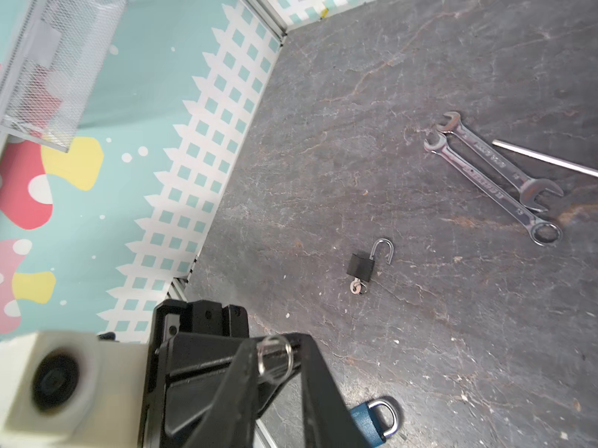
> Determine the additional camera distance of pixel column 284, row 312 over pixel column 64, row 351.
Roughly 12.8 inches
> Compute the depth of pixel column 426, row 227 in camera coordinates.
Roughly 12.6 inches
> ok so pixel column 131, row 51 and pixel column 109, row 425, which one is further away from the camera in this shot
Pixel column 131, row 51
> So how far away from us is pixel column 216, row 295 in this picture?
Roughly 21.9 inches
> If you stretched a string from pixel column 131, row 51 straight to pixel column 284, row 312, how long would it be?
Roughly 23.1 inches
